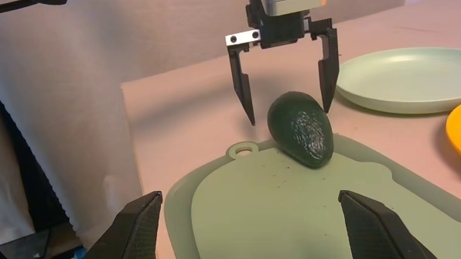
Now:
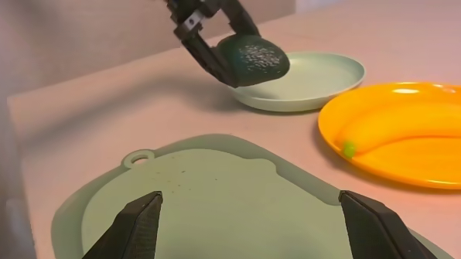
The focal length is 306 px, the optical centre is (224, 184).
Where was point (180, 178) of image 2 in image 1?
[286, 174]
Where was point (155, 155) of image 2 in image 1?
[259, 148]
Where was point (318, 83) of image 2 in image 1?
[441, 83]
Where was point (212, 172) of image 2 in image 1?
[320, 171]
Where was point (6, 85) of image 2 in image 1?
[117, 73]
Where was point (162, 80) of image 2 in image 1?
[263, 74]
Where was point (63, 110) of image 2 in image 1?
[169, 98]
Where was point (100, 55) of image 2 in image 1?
[199, 47]
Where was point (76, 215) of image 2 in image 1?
[185, 198]
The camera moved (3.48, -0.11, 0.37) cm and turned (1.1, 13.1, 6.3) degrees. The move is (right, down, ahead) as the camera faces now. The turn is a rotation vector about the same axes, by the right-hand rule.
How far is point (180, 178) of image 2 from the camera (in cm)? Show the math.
Same point in image 1: (286, 174)
Lens distortion: small
Without the rotation = (286, 174) rotated by (-1.1, -13.1, -6.3) degrees = (214, 177)
Shift in x = 214 - 180 = 34 px
Pixels from centre = 214 - 224 = -10 px
Depth = (focal length * move right - pixels from centre * move ahead) / shift = (306 * 3.48 - (-10) * 0.37) / 34 = (1064.88 - (-3.7)) / 34 = 1068.58 / 34 = 31.4 cm
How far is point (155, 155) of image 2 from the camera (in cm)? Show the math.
Same point in image 1: (259, 148)
Lens distortion: small
Without the rotation = (259, 148) rotated by (-1.1, -13.1, -6.3) degrees = (185, 154)
Shift in x = 185 - 155 = 30 px
Pixels from centre = 185 - 224 = -39 px
Depth = (focal length * move right - pixels from centre * move ahead) / shift = (306 * 3.48 - (-39) * 0.37) / 30 = (1064.88 - (-14.43)) / 30 = 1079.31 / 30 = 36.0 cm
